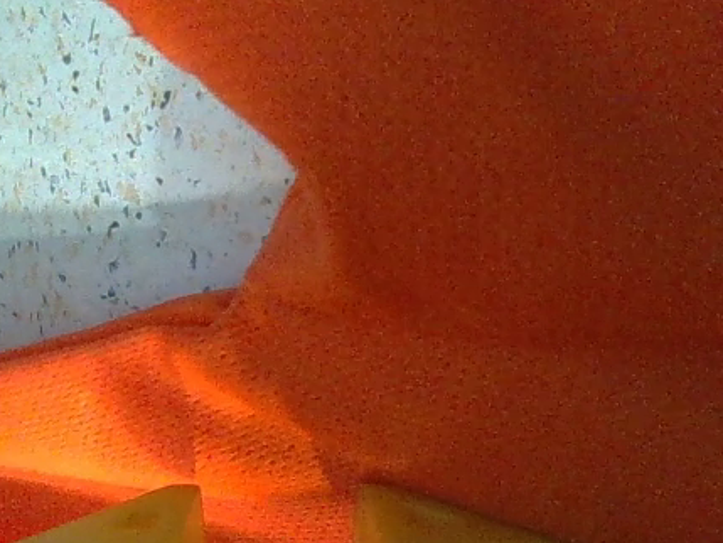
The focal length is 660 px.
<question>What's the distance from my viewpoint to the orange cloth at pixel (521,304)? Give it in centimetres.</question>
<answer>around 7.6cm</answer>
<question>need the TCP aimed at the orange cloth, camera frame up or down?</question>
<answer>up</answer>
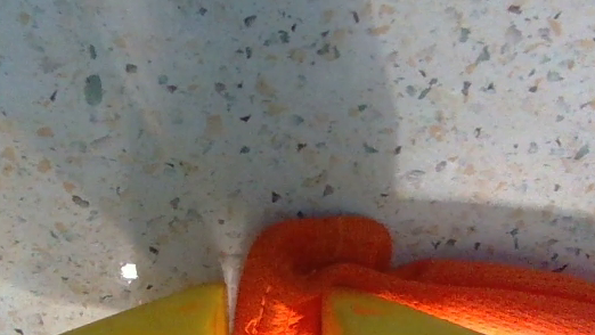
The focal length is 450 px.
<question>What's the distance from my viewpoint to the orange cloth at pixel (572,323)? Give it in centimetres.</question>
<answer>around 8.4cm</answer>
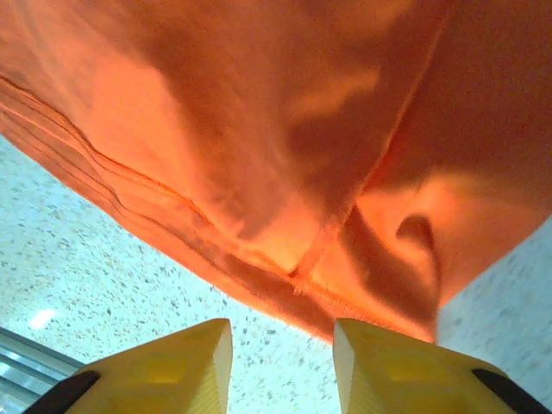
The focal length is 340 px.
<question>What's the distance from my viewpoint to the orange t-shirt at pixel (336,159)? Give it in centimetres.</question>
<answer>around 13.9cm</answer>
